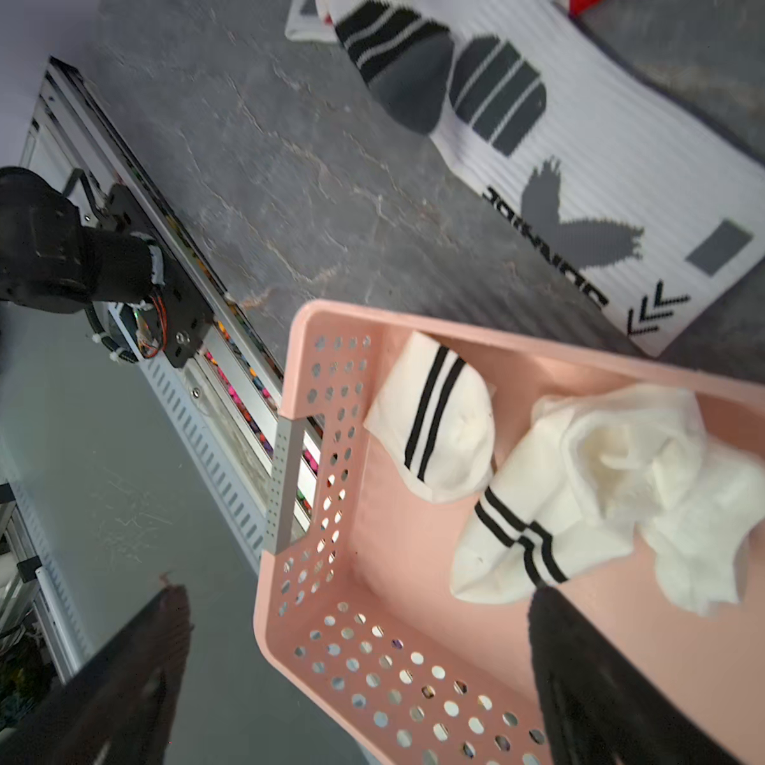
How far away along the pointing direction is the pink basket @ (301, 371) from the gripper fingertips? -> Around 15.0 cm to go.
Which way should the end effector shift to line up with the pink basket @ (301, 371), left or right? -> The pink basket @ (301, 371)? left.
